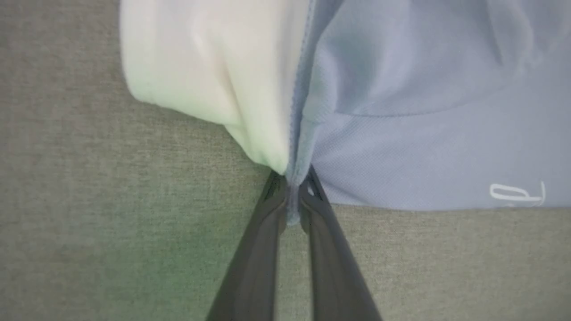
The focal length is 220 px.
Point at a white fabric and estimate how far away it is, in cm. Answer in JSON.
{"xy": [211, 50], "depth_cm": 8.0}
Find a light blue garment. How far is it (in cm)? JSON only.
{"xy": [433, 106], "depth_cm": 10.1}
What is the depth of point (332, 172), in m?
0.097
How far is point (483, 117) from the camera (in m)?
0.109
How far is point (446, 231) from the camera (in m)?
0.113
